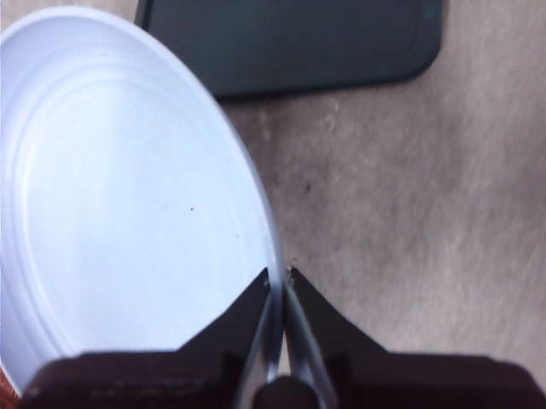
1. Is the spot at 37,344 more distant from the camera than 500 mm? Reply YES or NO.
NO
2. Where in the image do you see a plate, and how far from the camera (in mm)?
129,205, 174 mm
3. In this image, is the spot at 303,257 over 350 mm away from the camera? Reply YES or NO.
NO
4. Which has the lower depth value, the spot at 339,275 or the tray at 290,43?
The spot at 339,275
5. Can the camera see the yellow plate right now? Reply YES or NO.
NO
